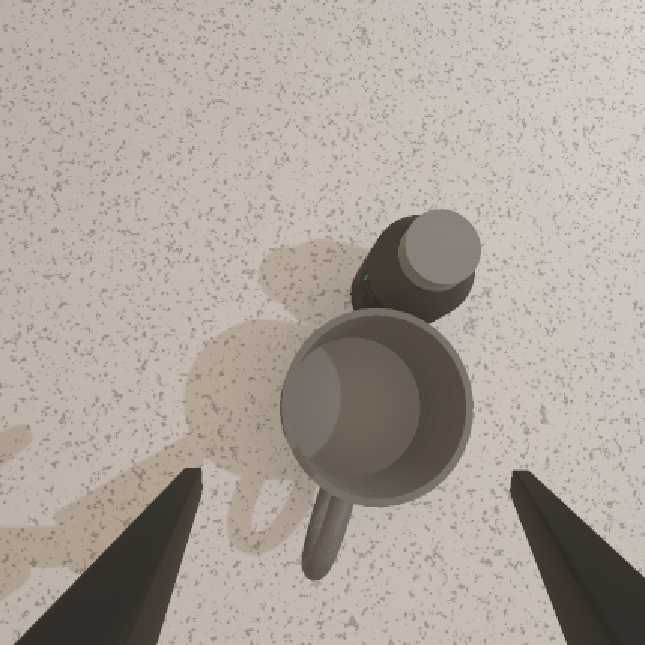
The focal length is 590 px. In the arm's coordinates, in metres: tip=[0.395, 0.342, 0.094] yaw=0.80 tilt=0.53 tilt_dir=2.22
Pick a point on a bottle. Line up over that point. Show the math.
Bottle: at (420, 266)
Where the gripper would land: (316, 445)
Error right in the picture ≈ 0.030 m
Error up in the picture ≈ 0.071 m
Picture right, in the arm's axes = (cos(yaw), sin(yaw)) = (cos(0.80), sin(0.80)) = (0.697, 0.717)
Picture up, in the arm's axes = (-sin(yaw), cos(yaw)) = (-0.717, 0.697)
Move = error right × picture right + error up × picture up = 0.030 × (0.697, 0.717) + 0.071 × (-0.717, 0.697) = (-0.030, 0.071) m
New position = tip + move = (0.395, 0.342) + (-0.030, 0.071) = (0.365, 0.413) m
Length of the move = √((-0.030)² + 0.071²) = 0.077 m
Lined up already (within 0.02 m)? 0.077 ≥ 0.02, so no
